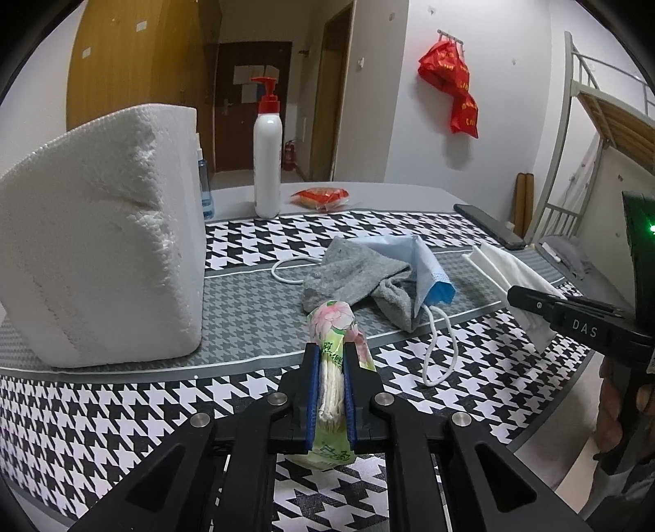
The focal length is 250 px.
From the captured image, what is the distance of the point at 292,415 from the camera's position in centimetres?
7.4

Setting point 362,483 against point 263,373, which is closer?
point 362,483

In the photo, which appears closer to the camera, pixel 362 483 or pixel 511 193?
pixel 362 483

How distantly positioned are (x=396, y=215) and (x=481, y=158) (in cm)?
157.0

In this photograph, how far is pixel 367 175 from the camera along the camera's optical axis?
149.1cm

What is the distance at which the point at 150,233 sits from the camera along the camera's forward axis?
0.098m

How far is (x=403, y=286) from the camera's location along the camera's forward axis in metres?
0.212

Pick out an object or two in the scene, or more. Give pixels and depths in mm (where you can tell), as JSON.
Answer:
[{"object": "big white foam block", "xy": [102, 262]}, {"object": "grey sock", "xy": [352, 274], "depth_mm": 217}]

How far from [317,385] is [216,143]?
12.738 ft

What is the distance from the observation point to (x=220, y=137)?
2.916 metres

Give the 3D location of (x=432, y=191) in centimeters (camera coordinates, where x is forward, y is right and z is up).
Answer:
(55.5, 25.3, 23.1)

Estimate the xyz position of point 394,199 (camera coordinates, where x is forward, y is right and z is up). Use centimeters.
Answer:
(46.1, 12.6, 16.7)

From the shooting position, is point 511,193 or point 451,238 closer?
point 451,238

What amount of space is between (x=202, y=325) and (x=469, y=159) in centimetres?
180.2

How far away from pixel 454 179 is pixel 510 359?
5.296 feet

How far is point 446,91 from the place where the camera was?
3.234 ft

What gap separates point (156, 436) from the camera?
106 millimetres

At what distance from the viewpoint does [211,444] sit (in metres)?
0.057
